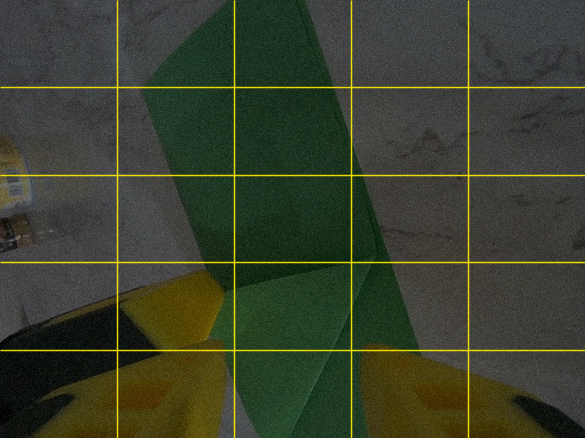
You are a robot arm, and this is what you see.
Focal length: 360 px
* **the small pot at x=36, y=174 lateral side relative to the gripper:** Left
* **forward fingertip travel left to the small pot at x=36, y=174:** 253 millimetres
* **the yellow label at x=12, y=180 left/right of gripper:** Left
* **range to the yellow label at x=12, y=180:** 341 millimetres
